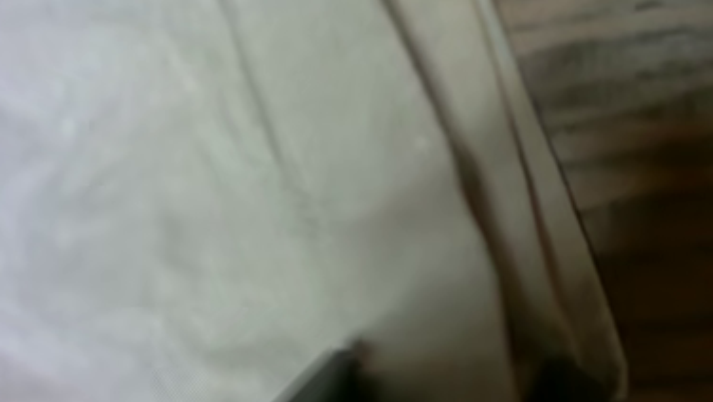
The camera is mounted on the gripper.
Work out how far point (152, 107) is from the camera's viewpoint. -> 0.136 meters
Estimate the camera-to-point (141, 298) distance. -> 0.143 meters
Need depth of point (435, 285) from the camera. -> 0.115 meters
